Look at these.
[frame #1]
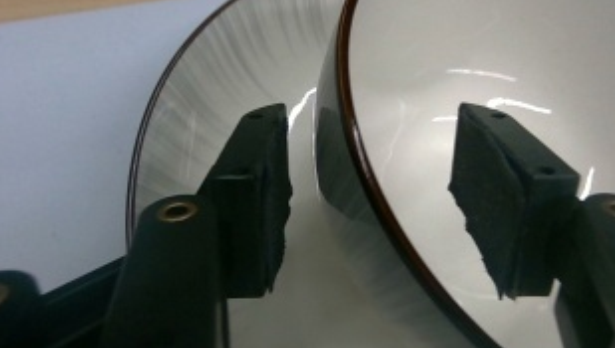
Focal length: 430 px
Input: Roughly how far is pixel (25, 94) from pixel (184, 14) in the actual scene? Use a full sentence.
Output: Going straight from pixel (25, 94) to pixel (184, 14) covers 0.059 m.
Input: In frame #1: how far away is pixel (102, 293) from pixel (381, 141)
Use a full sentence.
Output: The direct distance between pixel (381, 141) and pixel (102, 293) works out to 0.100 m.
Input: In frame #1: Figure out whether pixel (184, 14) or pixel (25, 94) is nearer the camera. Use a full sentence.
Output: Looking at pixel (25, 94) and pixel (184, 14), what sits nearer the lens is pixel (25, 94).
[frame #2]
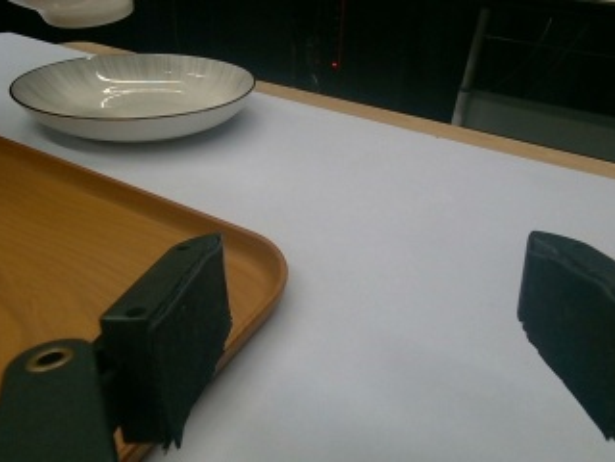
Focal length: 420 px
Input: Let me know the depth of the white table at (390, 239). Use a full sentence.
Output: The depth of the white table at (390, 239) is 0.233 m.
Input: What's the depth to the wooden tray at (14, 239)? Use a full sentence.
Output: The z-distance from the camera to the wooden tray at (14, 239) is 0.215 m.
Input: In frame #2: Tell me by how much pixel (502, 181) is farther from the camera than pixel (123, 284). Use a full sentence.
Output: The extra depth of pixel (502, 181) over pixel (123, 284) is 0.108 m.
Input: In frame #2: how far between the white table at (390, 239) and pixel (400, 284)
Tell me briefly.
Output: Straight-line distance, the white table at (390, 239) to pixel (400, 284): 0.037 m.
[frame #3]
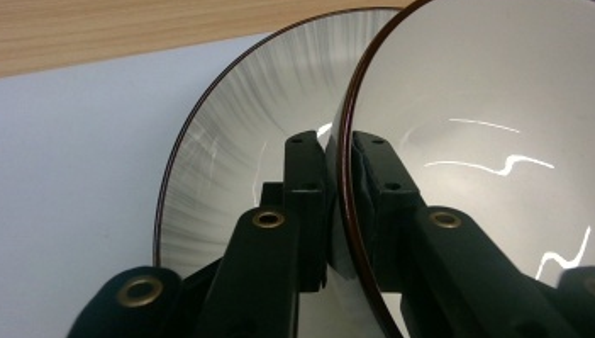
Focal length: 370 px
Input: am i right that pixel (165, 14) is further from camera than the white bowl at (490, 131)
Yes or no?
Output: yes
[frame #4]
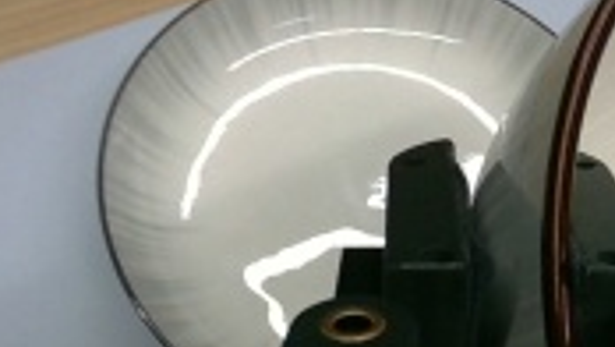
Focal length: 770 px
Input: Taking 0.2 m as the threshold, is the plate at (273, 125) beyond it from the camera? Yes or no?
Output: yes
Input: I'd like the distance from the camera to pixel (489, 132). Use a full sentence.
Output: Pixel (489, 132) lies at roughly 0.291 m from the camera.
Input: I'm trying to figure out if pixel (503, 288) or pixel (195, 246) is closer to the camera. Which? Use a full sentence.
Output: Measured from the camera, the closer of pixel (503, 288) and pixel (195, 246) is pixel (503, 288).
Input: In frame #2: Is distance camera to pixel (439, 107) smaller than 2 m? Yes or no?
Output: yes
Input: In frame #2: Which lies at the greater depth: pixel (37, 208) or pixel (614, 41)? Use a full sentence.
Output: Comparing how far pixel (37, 208) and pixel (614, 41) are from the camera, the farther is pixel (614, 41).
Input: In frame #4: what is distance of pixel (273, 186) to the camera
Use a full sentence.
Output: Pixel (273, 186) has a depth from the camera of 0.276 m.
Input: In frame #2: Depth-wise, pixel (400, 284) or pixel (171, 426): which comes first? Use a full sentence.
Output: The nearer to the camera, of pixel (400, 284) and pixel (171, 426), is pixel (171, 426).
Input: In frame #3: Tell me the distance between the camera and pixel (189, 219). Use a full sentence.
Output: From where the picture was taken, pixel (189, 219) is about 0.112 m away.
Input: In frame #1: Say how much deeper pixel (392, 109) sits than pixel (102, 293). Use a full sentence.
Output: Taking pixel (102, 293) as the reference, pixel (392, 109) is farther away by 0.078 m.
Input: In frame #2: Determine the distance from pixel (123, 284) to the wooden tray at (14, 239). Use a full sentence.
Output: From pixel (123, 284) to the wooden tray at (14, 239) it is 0.069 m.
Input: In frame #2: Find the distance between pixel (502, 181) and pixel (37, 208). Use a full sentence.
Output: distance from pixel (502, 181) to pixel (37, 208) is roughly 0.300 m
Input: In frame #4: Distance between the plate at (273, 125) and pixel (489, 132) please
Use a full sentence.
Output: Pixel (489, 132) lies at a distance from the plate at (273, 125) of about 0.081 m.
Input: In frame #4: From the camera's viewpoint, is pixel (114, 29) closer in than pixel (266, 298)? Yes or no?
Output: no
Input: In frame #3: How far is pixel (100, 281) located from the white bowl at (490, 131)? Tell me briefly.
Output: Straight-line distance, pixel (100, 281) to the white bowl at (490, 131): 0.167 m.
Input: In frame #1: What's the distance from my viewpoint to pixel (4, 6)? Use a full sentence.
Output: Relative to the camera, pixel (4, 6) sits at a depth of 0.171 m.
